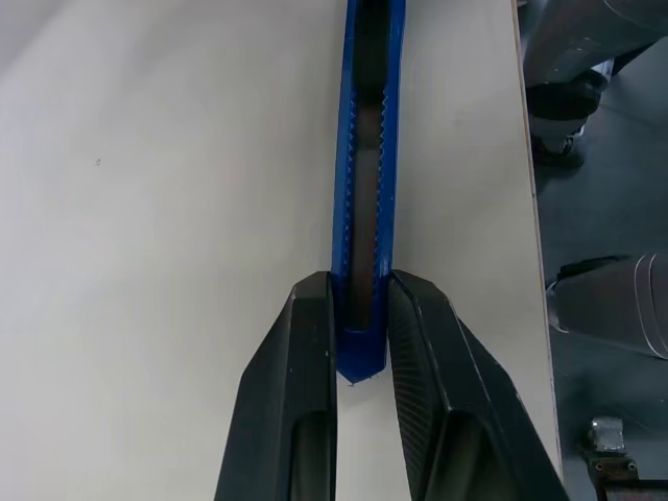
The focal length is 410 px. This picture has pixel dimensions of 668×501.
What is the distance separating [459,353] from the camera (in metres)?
0.07

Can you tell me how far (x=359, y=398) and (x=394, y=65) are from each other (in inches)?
3.38

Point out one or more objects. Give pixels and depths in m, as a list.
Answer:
- cutter [367, 157]: 0.104 m

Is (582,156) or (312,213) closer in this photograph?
(312,213)

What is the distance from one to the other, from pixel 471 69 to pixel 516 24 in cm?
1.9

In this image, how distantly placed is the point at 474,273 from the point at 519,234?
0.01m

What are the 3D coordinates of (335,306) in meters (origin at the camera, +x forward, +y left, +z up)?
(0.094, 0.000, -0.012)

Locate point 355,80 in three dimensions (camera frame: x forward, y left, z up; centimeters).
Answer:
(10.3, -0.6, 4.3)

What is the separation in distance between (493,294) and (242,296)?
0.07m

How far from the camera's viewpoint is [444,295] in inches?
3.09

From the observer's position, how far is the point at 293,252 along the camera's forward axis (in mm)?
120

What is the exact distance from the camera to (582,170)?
0.80 m

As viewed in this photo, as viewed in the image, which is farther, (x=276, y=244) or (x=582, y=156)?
(x=582, y=156)

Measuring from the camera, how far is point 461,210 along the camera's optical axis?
0.11 m

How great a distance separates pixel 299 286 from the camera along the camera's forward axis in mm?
82

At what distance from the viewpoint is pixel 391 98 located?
0.339 ft

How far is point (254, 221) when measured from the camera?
12.6cm

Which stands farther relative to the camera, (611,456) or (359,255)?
(611,456)
